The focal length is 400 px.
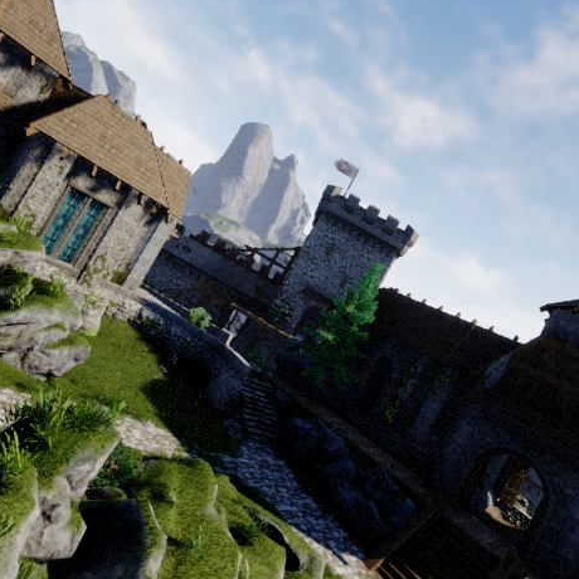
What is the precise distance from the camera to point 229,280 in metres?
47.0

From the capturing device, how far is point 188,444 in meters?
15.6

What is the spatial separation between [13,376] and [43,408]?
548cm

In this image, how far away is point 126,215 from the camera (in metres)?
21.0

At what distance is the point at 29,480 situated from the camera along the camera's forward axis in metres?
7.31

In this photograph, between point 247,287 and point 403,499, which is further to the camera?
point 247,287

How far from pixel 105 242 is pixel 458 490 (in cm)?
2097

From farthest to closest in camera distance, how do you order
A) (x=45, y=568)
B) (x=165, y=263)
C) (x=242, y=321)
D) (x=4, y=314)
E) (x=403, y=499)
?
(x=165, y=263), (x=242, y=321), (x=403, y=499), (x=4, y=314), (x=45, y=568)

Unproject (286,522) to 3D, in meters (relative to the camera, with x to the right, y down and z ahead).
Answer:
(-0.10, 7.96, 14.06)

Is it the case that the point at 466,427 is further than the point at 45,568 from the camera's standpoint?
Yes

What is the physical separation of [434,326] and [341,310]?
625cm

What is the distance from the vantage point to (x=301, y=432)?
20410 millimetres

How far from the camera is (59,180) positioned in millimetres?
18566

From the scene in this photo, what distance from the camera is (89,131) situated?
19085 mm

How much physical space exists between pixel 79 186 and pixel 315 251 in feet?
96.3

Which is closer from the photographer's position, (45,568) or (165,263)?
(45,568)

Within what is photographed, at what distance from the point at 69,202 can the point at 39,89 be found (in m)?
5.60

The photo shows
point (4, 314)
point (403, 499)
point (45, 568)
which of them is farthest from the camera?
point (403, 499)

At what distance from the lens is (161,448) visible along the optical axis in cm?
1412

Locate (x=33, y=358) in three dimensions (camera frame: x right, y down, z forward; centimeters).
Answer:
(-868, 230, 1394)

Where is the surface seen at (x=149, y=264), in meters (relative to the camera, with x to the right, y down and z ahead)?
(-8.96, -1.62, 25.90)

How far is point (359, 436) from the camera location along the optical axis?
22401mm

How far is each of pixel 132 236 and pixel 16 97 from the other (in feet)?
26.4
